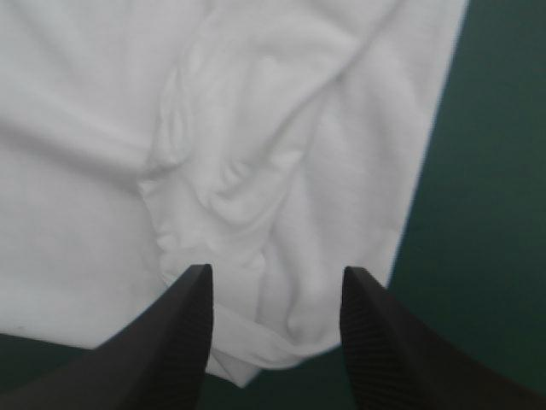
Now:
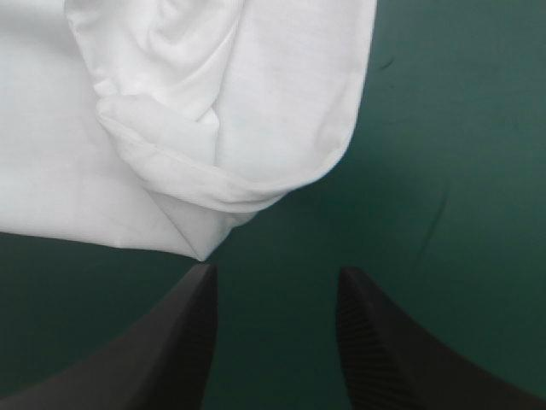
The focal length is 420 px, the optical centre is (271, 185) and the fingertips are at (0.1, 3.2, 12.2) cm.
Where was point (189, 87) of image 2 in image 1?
[242, 238]
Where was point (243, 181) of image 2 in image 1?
[286, 344]
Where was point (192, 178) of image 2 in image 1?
[240, 336]
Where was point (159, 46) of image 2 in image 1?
[218, 206]
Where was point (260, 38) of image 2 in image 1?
[308, 192]
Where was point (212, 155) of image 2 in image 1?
[256, 300]
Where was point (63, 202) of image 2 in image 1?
[116, 321]
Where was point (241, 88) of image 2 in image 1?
[286, 232]
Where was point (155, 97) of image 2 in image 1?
[210, 246]
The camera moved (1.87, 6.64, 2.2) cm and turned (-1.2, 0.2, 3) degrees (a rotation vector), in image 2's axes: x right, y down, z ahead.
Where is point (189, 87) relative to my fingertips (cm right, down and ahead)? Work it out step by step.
Same point in image 1: (242, 238)
Lens distortion: small
With the camera's turn undone = (242, 238) rotated by (1.2, -0.2, -3) degrees = (243, 231)
Shift in y = 231 - 87 = 144 px
Pixels from centre = 231 - 185 = 46 px
Depth = (focal length * move down - pixels from centre * move ahead) / shift = (420 * 6.64 - 46 * 2.2) / 144 = (2788.8 - 101.2) / 144 = 2687.6 / 144 = 18.7 cm
Right of the camera = (x - centre x) * depth / focal length = (189 - 271) * 18.7 / 420 = -3.7 cm
Down from the camera = (y - centre y) * depth / focal length = (87 - 185) * 18.7 / 420 = -4.4 cm
From the fingertips = (right, down, depth) - fingertips = (-3.7, -4.4, 18.7) - (0.1, 3.2, 12.2) = (-3.8, -7.6, 6.5) cm
Would closing now pinch that exact spot? no
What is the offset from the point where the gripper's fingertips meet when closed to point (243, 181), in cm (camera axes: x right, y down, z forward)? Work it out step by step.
Same point in image 1: (286, 344)
Lens distortion: small
With the camera's turn undone = (286, 344) rotated by (1.2, -0.2, -3) degrees = (292, 333)
Shift in y = 333 - 181 = 152 px
Pixels from centre = 333 - 185 = 148 px
Depth = (focal length * move down - pixels from centre * move ahead) / shift = (420 * 6.64 - 148 * 2.2) / 152 = (2788.8 - 325.6) / 152 = 2463.2 / 152 = 16.2 cm
Right of the camera = (x - centre x) * depth / focal length = (243 - 271) * 16.2 / 420 = -1.1 cm
Down from the camera = (y - centre y) * depth / focal length = (181 - 185) * 16.2 / 420 = -0.2 cm
From the fingertips = (right, down, depth) - fingertips = (-1.1, -0.2, 16.2) - (0.1, 3.2, 12.2) = (-1.2, -3.4, 4.0) cm
Would closing now pinch that exact spot? no
